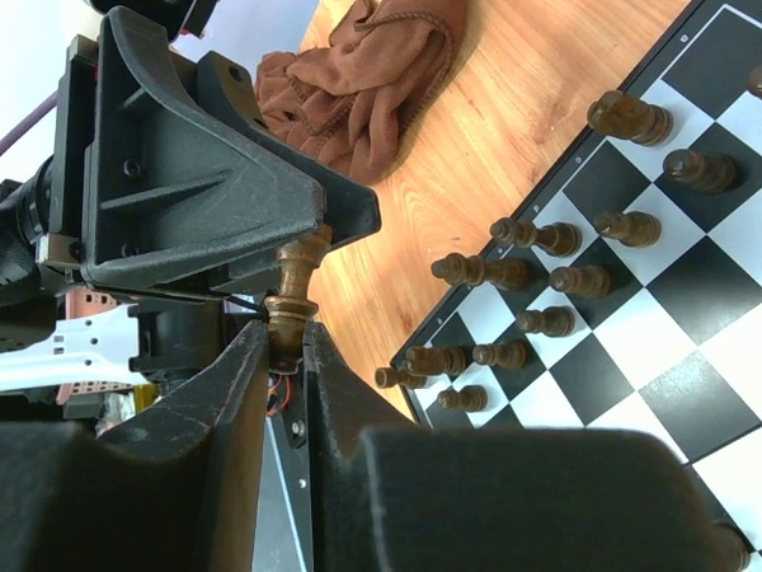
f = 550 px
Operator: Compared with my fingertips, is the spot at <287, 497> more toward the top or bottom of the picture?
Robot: The spot at <287, 497> is nearer the bottom of the picture than the fingertips.
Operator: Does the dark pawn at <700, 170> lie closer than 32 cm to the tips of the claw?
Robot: yes
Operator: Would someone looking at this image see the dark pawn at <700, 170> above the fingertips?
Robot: Yes.
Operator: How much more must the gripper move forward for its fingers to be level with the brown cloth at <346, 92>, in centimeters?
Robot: Approximately 29.7 cm.
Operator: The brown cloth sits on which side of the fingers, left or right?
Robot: Should be right.
